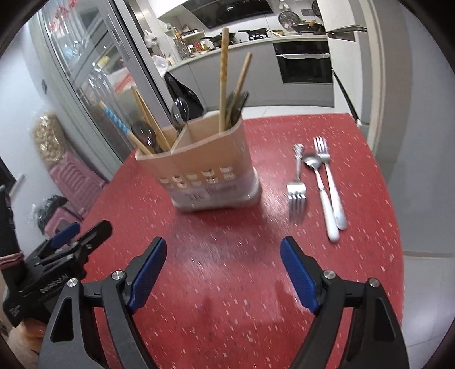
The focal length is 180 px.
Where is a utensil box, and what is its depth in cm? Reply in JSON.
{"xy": [207, 171], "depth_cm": 22.6}
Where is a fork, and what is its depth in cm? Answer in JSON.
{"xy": [321, 148], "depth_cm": 29.3}
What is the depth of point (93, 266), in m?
0.294
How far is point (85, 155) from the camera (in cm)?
113.5
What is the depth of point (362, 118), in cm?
34.3
